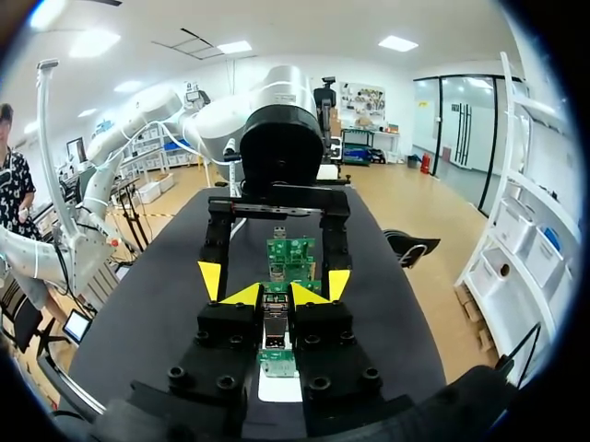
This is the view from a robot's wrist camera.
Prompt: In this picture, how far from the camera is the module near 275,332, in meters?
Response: 0.111 meters

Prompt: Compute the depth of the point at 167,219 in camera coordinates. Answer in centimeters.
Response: 218.0 centimeters

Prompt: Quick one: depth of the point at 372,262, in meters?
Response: 0.403 meters

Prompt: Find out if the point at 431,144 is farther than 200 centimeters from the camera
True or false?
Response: true

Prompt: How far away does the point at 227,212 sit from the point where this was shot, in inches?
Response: 7.0 inches

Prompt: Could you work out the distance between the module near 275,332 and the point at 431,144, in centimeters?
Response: 492.8 centimeters

